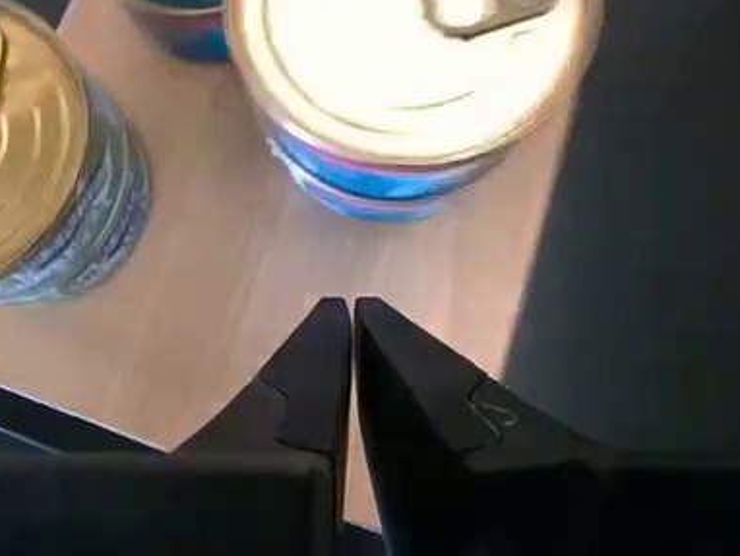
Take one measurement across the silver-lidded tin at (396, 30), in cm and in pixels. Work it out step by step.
Physical size ≈ 8.8 cm
Edges: (227, 30), (591, 30)
Size in pixels = 591 - 227 = 364 px
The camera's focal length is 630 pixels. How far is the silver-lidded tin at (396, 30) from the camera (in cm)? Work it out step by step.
Depth = focal length * physical size / size in pixels = 630 * 8.8 / 364 = 15.2 cm
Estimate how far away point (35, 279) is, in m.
0.185
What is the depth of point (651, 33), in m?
0.234
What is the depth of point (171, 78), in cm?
24.3
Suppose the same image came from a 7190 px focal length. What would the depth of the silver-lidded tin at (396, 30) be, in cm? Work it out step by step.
Depth = focal length * physical size / size in pixels = 7190 * 8.8 / 364 = 173.8 cm
